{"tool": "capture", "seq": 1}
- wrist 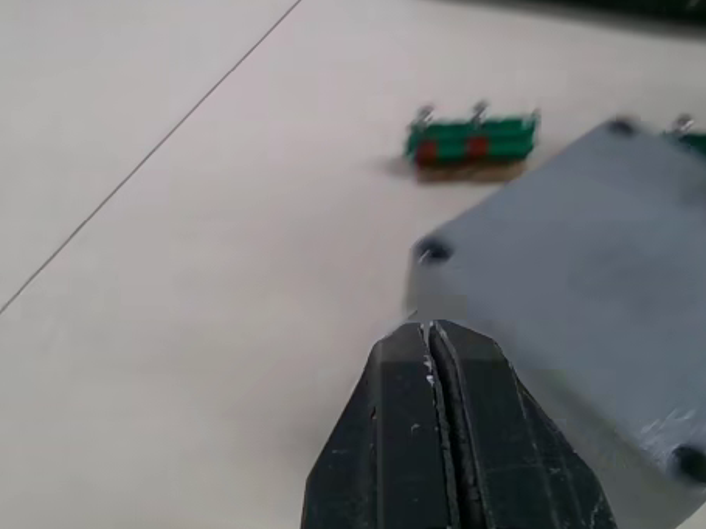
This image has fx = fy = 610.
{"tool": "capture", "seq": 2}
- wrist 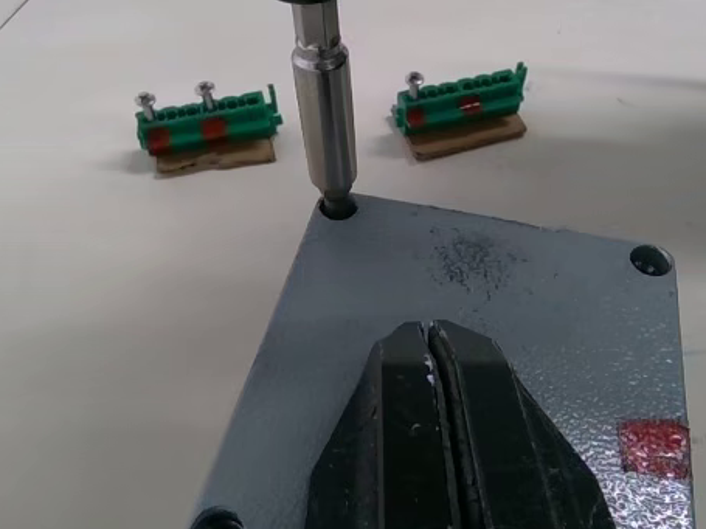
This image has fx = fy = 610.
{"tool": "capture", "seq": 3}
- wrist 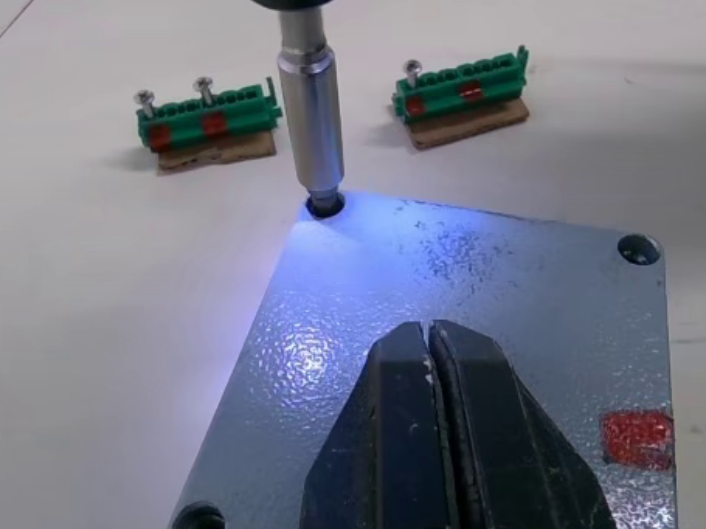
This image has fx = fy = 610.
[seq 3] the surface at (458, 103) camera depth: 0.21 m
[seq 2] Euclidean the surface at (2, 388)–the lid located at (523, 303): 0.13 m
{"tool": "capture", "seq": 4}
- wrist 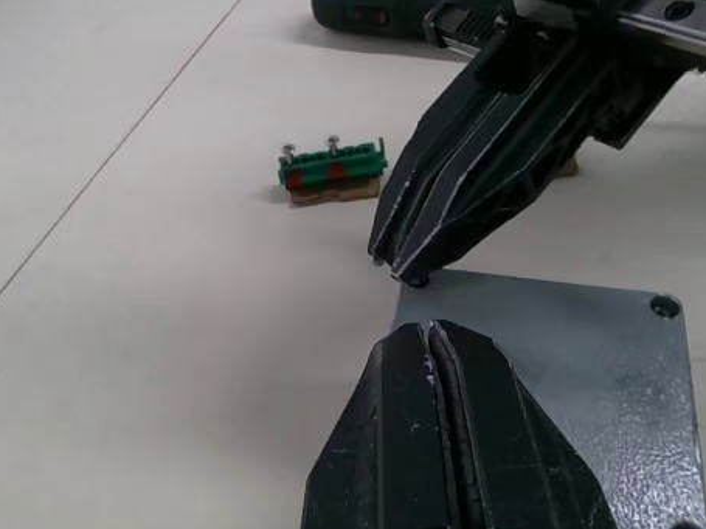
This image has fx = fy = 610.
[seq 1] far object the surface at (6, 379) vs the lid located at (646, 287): The surface at (6, 379)
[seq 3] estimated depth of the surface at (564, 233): 0.12 m
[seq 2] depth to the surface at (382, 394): 0.08 m
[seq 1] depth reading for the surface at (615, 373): 0.11 m
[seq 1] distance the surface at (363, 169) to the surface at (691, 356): 0.14 m
